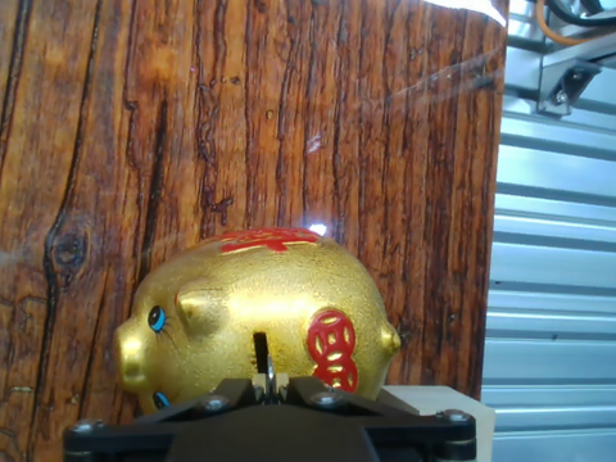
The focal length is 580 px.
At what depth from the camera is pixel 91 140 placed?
0.368 metres

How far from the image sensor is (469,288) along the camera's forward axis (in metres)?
0.473

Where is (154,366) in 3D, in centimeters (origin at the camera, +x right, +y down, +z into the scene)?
(-8.1, 7.2, 30.5)

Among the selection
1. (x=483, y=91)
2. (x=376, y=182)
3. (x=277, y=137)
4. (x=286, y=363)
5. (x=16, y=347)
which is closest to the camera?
(x=286, y=363)

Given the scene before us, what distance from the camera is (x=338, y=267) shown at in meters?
0.321

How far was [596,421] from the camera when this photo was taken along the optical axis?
52.6 centimetres

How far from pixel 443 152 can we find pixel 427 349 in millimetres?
155

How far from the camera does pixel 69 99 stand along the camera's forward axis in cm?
36.3

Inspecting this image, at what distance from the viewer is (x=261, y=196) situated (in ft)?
1.340

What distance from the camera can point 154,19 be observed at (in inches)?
14.91

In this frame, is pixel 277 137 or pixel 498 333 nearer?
pixel 277 137

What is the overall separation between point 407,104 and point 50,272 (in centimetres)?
28.2

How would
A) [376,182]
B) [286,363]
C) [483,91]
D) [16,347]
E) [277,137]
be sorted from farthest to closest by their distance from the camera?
[483,91], [376,182], [277,137], [16,347], [286,363]

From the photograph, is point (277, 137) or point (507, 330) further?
point (507, 330)

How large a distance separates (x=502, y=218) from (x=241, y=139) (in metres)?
0.226

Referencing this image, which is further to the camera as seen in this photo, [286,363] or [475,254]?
[475,254]

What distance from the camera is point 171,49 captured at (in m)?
0.383

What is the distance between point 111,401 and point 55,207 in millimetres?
131

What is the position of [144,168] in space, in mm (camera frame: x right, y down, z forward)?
(-109, -41, 380)

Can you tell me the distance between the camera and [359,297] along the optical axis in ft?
1.045

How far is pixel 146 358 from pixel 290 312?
0.273ft

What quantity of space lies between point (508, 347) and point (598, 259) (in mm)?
116

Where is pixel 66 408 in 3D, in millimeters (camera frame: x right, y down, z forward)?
(-155, 114, 368)
